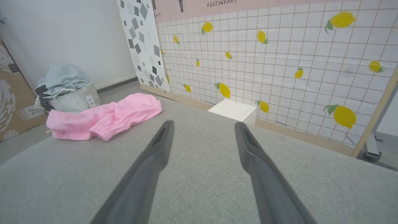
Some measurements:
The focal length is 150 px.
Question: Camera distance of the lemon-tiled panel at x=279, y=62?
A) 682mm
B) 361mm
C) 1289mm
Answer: A) 682mm

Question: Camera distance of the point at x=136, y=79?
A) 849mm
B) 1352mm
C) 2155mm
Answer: C) 2155mm

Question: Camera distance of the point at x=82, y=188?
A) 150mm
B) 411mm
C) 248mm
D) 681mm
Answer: C) 248mm

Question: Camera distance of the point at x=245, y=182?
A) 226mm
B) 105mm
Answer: A) 226mm

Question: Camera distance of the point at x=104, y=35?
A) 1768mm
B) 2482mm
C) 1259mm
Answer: A) 1768mm

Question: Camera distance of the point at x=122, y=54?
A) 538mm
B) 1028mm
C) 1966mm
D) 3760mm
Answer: C) 1966mm

